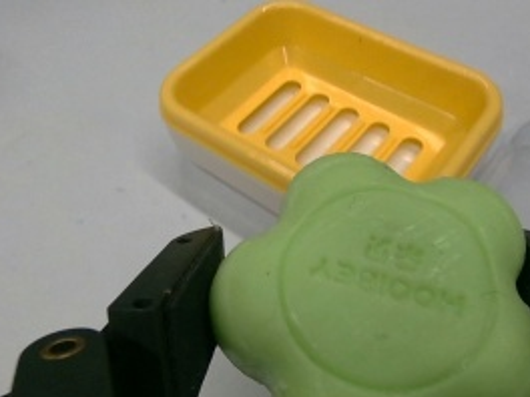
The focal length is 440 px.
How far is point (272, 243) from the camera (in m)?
0.077
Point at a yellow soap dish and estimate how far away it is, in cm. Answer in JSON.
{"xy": [304, 87], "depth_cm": 22.1}
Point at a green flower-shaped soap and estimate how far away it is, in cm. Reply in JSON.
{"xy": [376, 321], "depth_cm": 6.9}
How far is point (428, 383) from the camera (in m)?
0.066
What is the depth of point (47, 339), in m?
0.067
